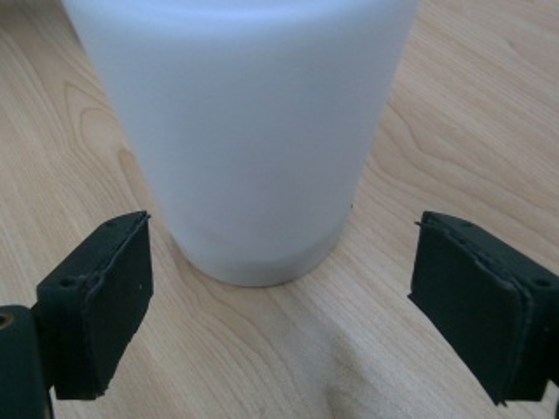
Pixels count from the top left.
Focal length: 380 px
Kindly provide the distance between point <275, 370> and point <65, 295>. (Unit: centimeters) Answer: 10.2 centimeters
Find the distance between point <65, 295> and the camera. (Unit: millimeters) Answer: 61 millimeters
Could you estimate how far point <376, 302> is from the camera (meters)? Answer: 0.160 meters
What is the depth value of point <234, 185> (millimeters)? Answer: 104 millimeters
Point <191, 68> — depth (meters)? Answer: 0.073 meters
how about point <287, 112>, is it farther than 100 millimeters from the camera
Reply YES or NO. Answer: NO
